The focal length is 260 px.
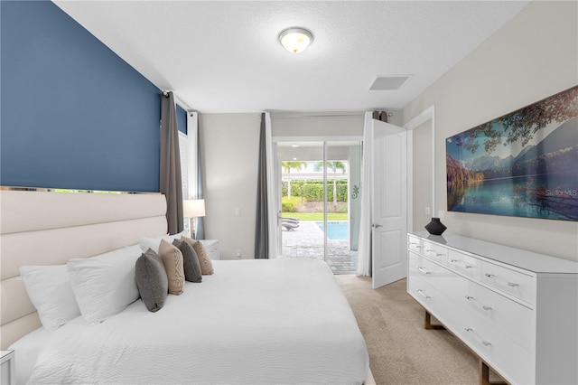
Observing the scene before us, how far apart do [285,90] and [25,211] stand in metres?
2.91

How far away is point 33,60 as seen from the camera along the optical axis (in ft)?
5.74

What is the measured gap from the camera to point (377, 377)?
1.94m

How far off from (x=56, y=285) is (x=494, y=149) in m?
3.26

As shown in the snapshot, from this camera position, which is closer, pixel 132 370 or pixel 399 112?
pixel 132 370

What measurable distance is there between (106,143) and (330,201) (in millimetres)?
3322

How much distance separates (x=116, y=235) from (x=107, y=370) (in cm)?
118

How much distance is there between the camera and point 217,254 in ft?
13.1

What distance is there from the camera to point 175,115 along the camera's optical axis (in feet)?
11.3

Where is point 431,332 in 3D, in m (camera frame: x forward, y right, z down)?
(2.57, 1.40, 1.37)

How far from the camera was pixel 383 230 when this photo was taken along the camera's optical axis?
390cm

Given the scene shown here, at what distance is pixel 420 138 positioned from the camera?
4.19 metres

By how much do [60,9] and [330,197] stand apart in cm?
389

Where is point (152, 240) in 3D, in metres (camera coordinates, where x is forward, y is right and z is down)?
(2.24, -1.17, 0.41)

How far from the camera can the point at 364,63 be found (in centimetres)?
278

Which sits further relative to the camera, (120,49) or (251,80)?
(251,80)

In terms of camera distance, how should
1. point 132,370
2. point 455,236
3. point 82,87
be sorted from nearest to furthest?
point 132,370 → point 82,87 → point 455,236

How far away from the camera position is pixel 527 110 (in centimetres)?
187

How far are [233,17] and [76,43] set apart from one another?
4.21ft

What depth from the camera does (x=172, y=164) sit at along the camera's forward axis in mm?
3348

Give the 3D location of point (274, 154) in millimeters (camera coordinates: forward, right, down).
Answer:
(4539, -259, -653)

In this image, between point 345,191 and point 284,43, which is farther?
point 345,191

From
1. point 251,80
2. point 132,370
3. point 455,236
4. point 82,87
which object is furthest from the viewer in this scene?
point 251,80
